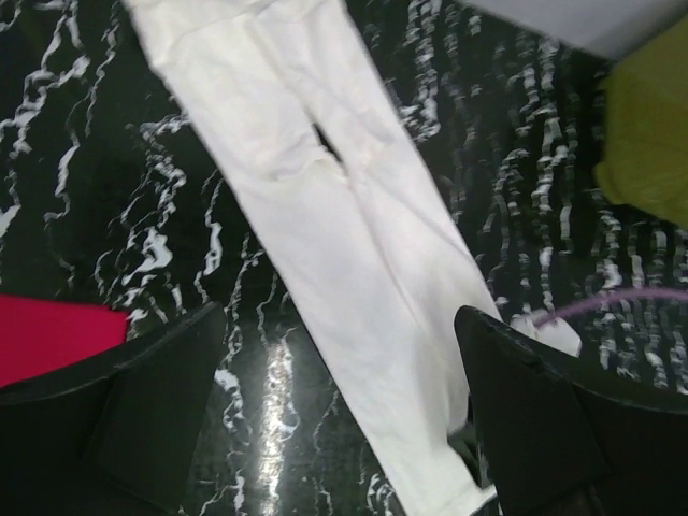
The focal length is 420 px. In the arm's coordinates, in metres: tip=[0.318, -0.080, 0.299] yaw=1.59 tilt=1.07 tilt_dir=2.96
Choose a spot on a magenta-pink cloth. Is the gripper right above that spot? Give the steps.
Magenta-pink cloth: at (46, 335)
Spot straight below the gripper: (242, 327)
Offset right in the image ≈ -0.162 m
Offset up in the image ≈ -0.010 m
Image right, in the arm's axes = (cos(yaw), sin(yaw)) = (cos(1.59), sin(1.59)) = (-0.019, 1.000)
Image up, in the arm's axes = (-sin(yaw), cos(yaw)) = (-1.000, -0.019)
Move = offset right * image right + offset up * image up = -0.162 * (-0.019, 1.000) + (-0.010) * (-1.000, -0.019) = (0.013, -0.162) m
New position = tip + move = (0.318, -0.080) + (0.013, -0.162) = (0.331, -0.242) m
Distance to move = sqrt(0.013^2 + (-0.162)^2) = 0.163 m
Lined up (within 0.02 m)? 0.163 >= 0.02, so no
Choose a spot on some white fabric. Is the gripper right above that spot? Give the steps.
White fabric: at (363, 244)
Spot straight below the gripper: (242, 327)
Offset right in the image ≈ 0.127 m
Offset up in the image ≈ 0.094 m
Image right, in the arm's axes = (cos(yaw), sin(yaw)) = (cos(1.59), sin(1.59)) = (-0.019, 1.000)
Image up, in the arm's axes = (-sin(yaw), cos(yaw)) = (-1.000, -0.019)
Move = offset right * image right + offset up * image up = 0.127 * (-0.019, 1.000) + 0.094 * (-1.000, -0.019) = (-0.096, 0.125) m
New position = tip + move = (0.318, -0.080) + (-0.096, 0.125) = (0.222, 0.045) m
Distance to move = sqrt((-0.096)^2 + 0.125^2) = 0.158 m
Lined up (within 0.02 m)? 0.158 >= 0.02, so no
